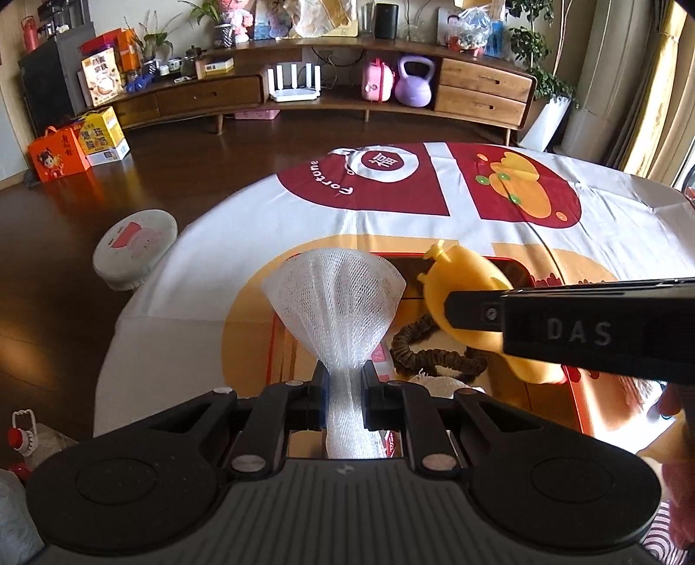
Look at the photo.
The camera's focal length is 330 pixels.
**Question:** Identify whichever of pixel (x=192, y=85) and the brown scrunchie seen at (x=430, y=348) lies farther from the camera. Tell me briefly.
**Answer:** Pixel (x=192, y=85), by depth.

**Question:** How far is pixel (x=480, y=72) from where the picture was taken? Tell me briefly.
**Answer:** 1198mm, roughly.

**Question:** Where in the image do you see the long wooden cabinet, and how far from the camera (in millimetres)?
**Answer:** (x=348, y=91), 1487mm

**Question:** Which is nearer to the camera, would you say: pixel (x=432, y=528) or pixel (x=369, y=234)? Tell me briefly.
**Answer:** Pixel (x=432, y=528) is nearer.

